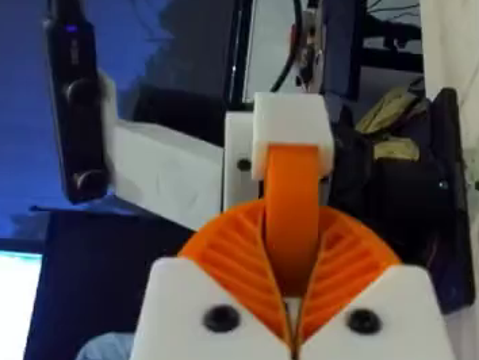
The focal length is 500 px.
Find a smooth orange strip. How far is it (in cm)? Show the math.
Position in the image: (295, 203)
Edge pixels: (290, 297), (293, 144)
Apparent size = √((293 − 290)² + (297 − 144)²) = 153 px
Physical size ≈ 5.5 cm
Distance from the camera = focal length × physical size ÷ apparent size = 500 × 5.5 ÷ 153 = 18.0 cm
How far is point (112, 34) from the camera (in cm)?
240.1
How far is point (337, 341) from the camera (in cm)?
13.3
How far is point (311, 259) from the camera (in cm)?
17.4
